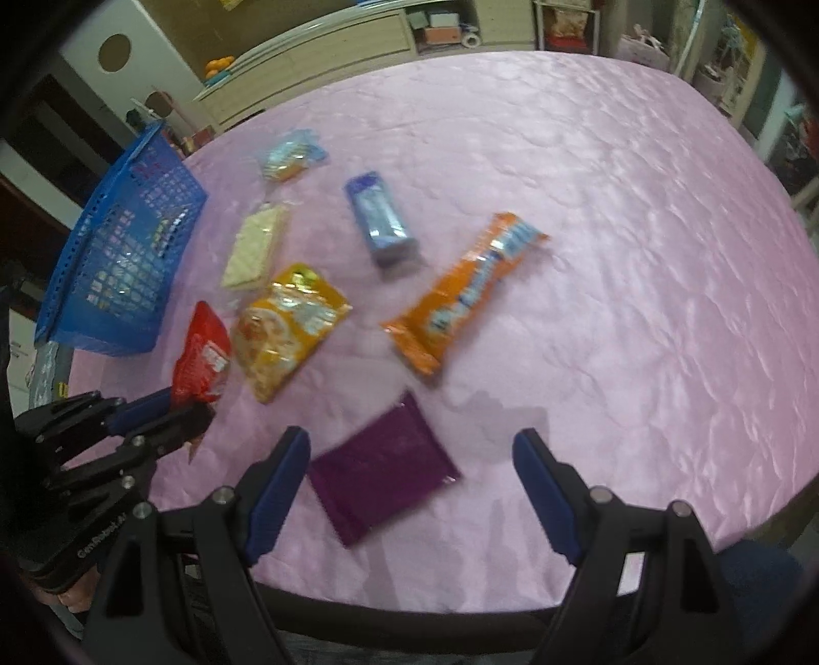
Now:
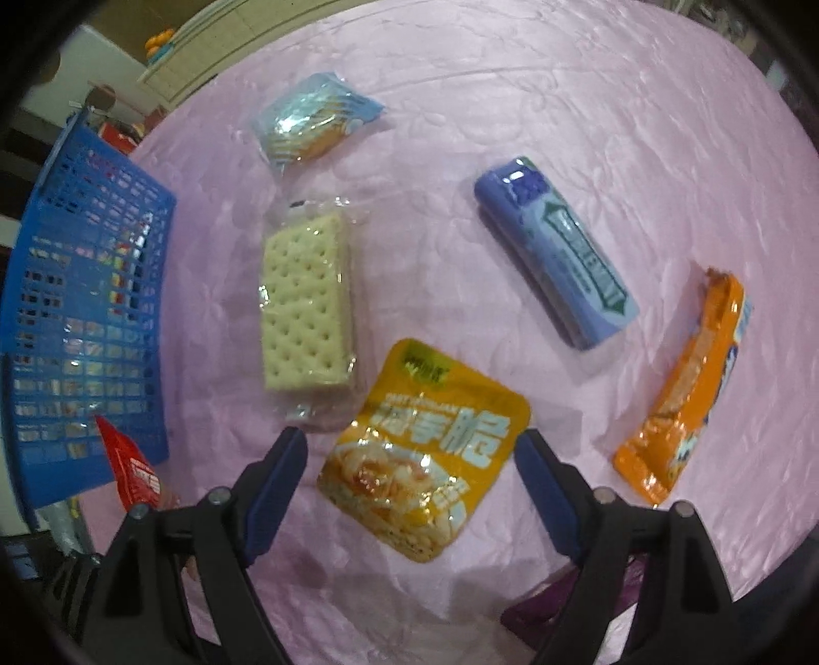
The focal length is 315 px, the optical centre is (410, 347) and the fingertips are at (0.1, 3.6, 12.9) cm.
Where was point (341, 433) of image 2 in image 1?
[250, 308]
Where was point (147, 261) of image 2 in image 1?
[179, 232]
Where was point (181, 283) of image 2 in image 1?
[198, 243]
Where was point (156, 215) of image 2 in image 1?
[193, 204]
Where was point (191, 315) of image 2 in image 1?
[197, 259]
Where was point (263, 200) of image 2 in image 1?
[254, 201]
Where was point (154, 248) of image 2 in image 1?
[185, 225]
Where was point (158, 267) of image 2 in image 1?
[186, 236]
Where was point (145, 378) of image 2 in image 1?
[159, 292]
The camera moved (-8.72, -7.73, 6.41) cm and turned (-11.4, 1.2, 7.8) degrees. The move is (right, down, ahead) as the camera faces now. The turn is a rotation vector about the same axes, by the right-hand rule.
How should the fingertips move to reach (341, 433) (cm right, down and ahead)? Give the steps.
In image 1: (250, 308)
Lens distortion: large, but it mostly cancels out here
With the camera's turn undone = (250, 308) rotated by (11.4, -1.2, -7.8) degrees = (227, 265)
Shift in y = 265 − 433 = -168 px
Pixels from centre = 265 − 347 = -82 px
Depth = (focal length × move down − pixels from centre × move ahead) ÷ shift = (315 × (-7.73) − (-82) × 6.41) ÷ (-168) = (-2434.95 − (-525.62)) ÷ (-168) = -1909.33 ÷ (-168) = 11.4 cm
Right of the camera ≈ -2.6 cm
Down from the camera ≈ 3.2 cm
Offset = (right, down, depth) − fingertips = (-2.6, 3.2, 11.4) − (0.1, 3.6, 12.9) = (-2.7, -0.4, -1.5) cm
Between the fingers? maybe
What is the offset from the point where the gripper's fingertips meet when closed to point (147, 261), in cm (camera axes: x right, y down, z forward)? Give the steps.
In image 1: (179, 232)
Lens distortion: too large to triangulate
Depth ≈ 14.0 cm
Right of the camera ≈ -16.6 cm
Down from the camera ≈ -5.4 cm
Offset = (right, down, depth) − fingertips = (-16.6, -5.4, 14.0) − (0.1, 3.6, 12.9) = (-16.7, -9.0, 1.1) cm
Between the fingers? no
